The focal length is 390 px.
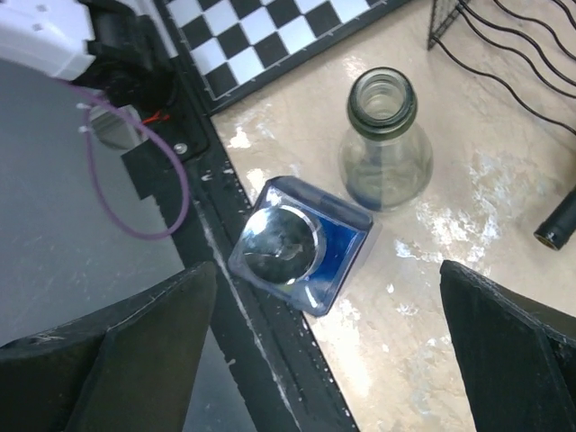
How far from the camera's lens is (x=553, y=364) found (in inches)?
2.72

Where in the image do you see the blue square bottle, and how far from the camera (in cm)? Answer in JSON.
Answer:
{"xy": [301, 243], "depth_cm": 17.4}

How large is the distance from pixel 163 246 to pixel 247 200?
12.4cm

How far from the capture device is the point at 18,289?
0.568 metres

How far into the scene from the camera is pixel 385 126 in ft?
0.561

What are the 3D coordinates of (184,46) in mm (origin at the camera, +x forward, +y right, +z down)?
(507, -129, -213)

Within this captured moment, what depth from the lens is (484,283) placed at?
4.32 inches

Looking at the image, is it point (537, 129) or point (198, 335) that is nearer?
point (198, 335)

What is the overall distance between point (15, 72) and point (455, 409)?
0.725 m

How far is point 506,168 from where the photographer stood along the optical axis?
0.422 m

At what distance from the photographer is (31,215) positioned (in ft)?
1.860

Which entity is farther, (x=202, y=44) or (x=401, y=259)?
(x=202, y=44)

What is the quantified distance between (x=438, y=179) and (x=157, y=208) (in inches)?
13.84

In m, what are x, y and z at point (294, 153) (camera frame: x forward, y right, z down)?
(0.486, 0.010, -0.077)

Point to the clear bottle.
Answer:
(386, 144)

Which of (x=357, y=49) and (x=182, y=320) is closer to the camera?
(x=182, y=320)

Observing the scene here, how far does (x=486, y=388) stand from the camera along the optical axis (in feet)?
0.329

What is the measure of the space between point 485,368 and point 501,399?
11 mm

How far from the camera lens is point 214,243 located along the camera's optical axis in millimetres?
502
